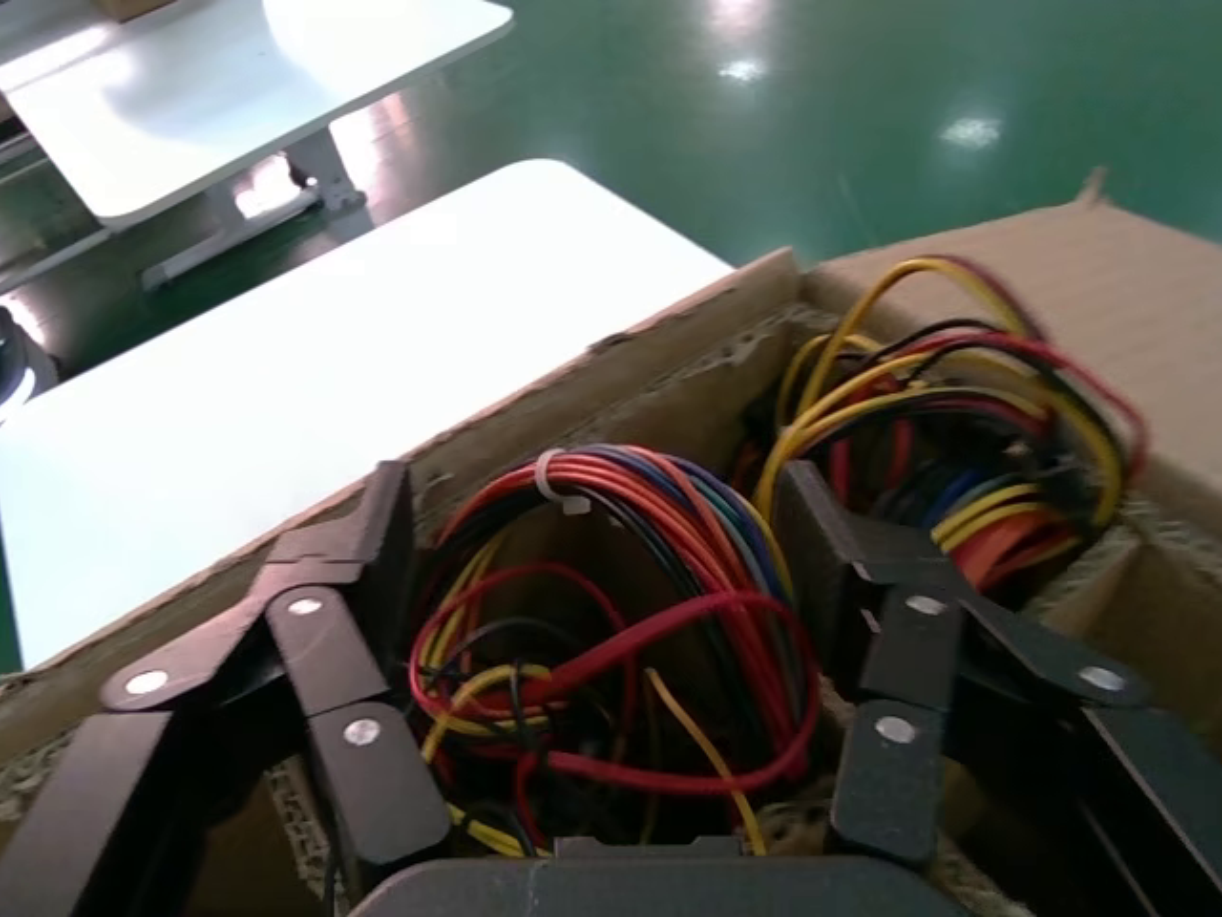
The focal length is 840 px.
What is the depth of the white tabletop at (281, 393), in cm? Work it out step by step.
True size ≈ 59.3 cm
Edges: (4, 551), (623, 200)
Size in the image = √((623 - 4)² + (551 - 200)²) = 712 px
Distance = focal length · true size / size in the image = 840 · 59.3 / 712 = 70.0 cm
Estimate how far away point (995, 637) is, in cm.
10.9
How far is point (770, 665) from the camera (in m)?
0.157
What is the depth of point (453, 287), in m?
0.732
